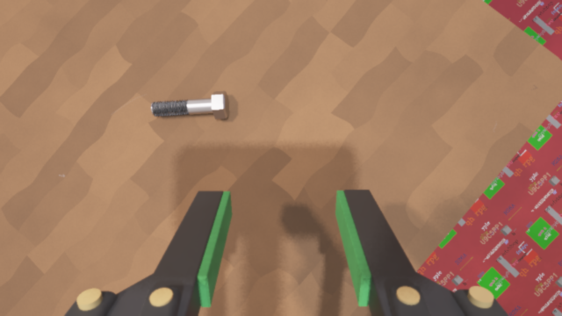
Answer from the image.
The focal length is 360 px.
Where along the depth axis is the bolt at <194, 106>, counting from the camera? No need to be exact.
Looks like 18 centimeters.
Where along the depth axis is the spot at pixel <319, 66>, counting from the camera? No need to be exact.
Looks like 19 centimeters.
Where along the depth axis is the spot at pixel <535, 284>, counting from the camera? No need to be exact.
Looks like 78 centimeters.
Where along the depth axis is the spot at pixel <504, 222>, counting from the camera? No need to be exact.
Looks like 79 centimeters.
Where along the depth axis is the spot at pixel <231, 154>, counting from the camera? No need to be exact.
Looks like 19 centimeters.
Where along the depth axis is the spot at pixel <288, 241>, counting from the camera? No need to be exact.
Looks like 18 centimeters.
